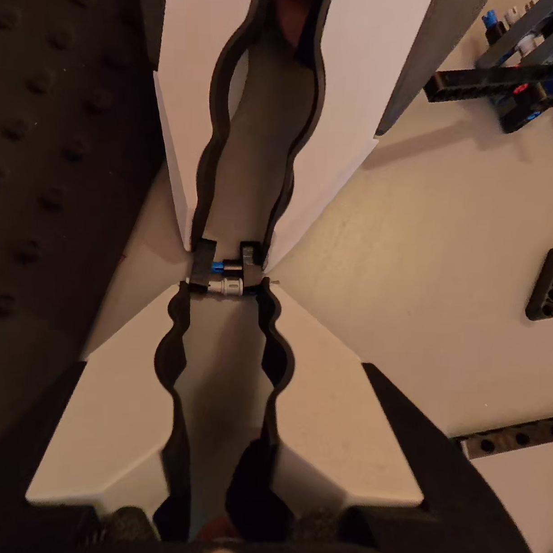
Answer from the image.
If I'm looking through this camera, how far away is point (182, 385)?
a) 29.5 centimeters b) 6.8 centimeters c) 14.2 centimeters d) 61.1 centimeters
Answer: c
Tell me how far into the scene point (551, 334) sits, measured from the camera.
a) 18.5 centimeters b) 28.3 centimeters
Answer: a
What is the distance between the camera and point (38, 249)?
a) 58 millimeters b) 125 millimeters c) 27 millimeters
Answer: b
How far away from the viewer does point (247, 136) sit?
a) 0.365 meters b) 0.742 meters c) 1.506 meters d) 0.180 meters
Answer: d
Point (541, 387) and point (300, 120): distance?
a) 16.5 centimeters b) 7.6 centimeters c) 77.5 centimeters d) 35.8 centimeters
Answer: a
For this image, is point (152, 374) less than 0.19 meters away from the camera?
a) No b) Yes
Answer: b
